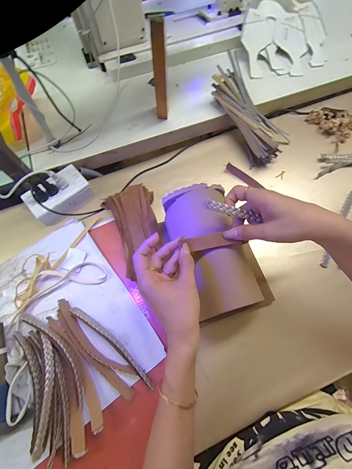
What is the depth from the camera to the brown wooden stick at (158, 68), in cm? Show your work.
Edges: (156, 15), (161, 119)
Physical size across the view ≈ 20.3 cm
Apparent size = √((161 − 156)² + (119 − 15)²) = 104 px
Focal length ≈ 220 px
Depth = focal length × physical size / apparent size = 220 × 20.3 / 104 = 42.9 cm
